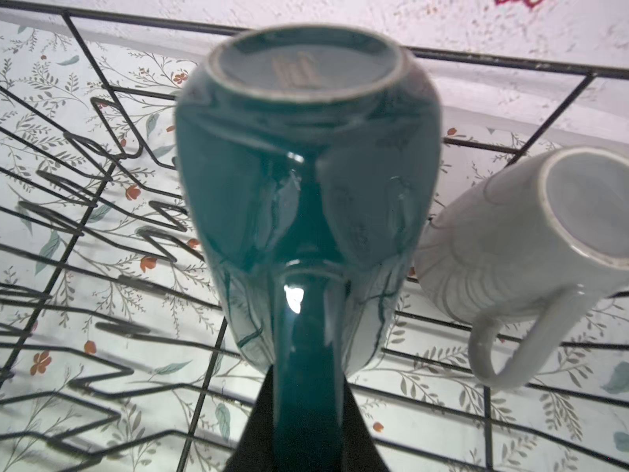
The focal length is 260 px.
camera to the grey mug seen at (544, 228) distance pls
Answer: 0.111 m
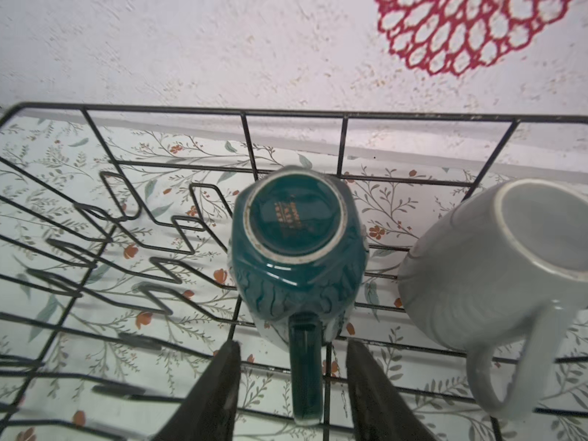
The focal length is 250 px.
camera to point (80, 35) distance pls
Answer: 0.306 m
